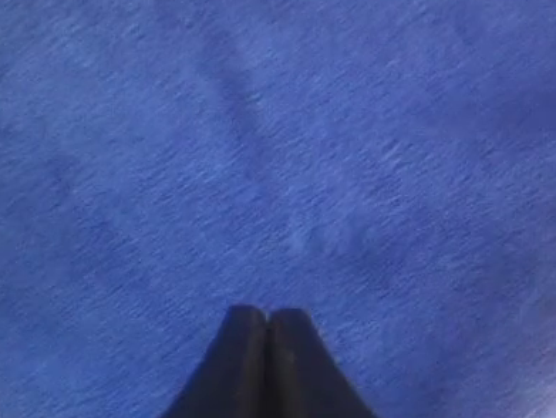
At what distance from the camera does the spot at (496, 49) appear?
=> I'd estimate 17.5cm.
Give me the range from the camera to the spot at (282, 374).
=> About 9.4cm.
Roughly how far is the towel @ (239, 78) from the spot at (438, 218) in the actual scene?
=> Around 6.0cm, point to point.
Looking at this photo, what's the depth of the towel @ (239, 78)?
=> I'd estimate 17.2cm.
